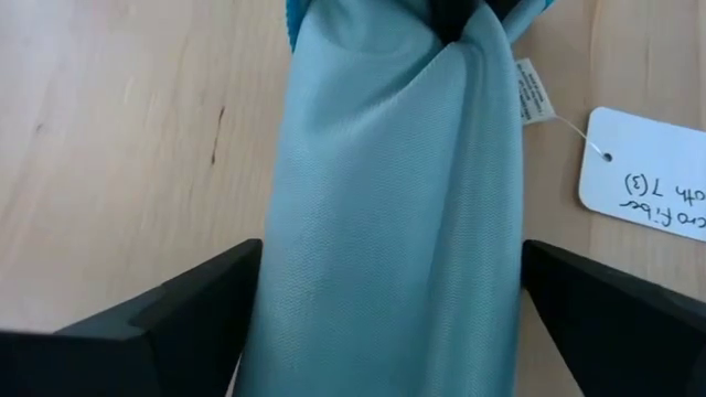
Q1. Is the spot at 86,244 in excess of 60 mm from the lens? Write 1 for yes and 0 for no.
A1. 1

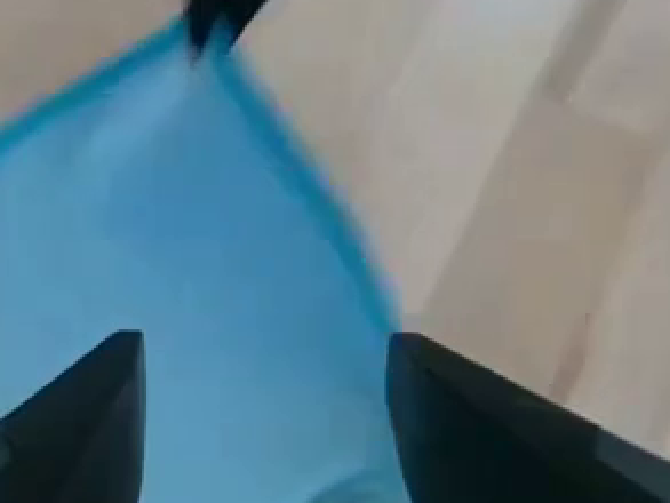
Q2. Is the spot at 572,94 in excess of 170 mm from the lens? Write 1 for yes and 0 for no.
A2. 1

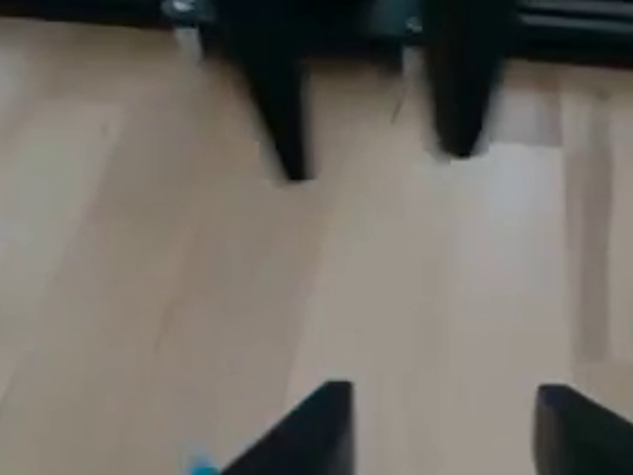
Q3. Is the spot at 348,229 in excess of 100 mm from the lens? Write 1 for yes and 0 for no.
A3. 1

